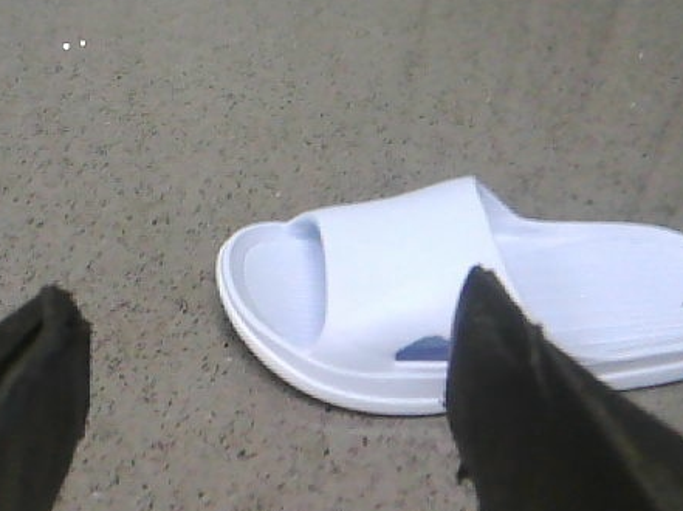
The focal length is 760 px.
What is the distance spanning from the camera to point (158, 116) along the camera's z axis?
470mm

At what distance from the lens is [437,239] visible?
332mm

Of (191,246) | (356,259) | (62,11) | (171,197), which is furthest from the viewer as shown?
(62,11)

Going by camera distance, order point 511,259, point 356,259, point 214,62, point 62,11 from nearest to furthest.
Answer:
point 356,259 < point 511,259 < point 214,62 < point 62,11

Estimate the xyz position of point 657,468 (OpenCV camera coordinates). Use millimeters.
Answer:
(30, 20, 77)

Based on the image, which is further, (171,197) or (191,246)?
(171,197)

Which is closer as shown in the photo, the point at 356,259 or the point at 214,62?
the point at 356,259

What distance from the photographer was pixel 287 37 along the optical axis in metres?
0.554

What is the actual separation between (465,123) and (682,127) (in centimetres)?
13.8

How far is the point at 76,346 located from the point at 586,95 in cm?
48.1

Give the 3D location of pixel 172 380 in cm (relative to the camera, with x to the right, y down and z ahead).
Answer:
(-7.4, 5.4, 33.4)

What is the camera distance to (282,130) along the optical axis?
1.538 ft

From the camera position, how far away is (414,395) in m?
0.324

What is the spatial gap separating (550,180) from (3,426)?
406 millimetres

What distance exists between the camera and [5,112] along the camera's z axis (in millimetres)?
463

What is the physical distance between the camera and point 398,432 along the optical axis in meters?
0.326

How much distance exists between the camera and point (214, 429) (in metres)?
0.319

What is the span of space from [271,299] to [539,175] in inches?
7.71

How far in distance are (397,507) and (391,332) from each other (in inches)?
2.56

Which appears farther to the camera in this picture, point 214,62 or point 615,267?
point 214,62

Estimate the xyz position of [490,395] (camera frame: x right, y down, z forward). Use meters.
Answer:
(0.020, 0.018, 0.106)

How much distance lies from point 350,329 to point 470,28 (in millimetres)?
346

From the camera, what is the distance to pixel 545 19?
0.599 meters
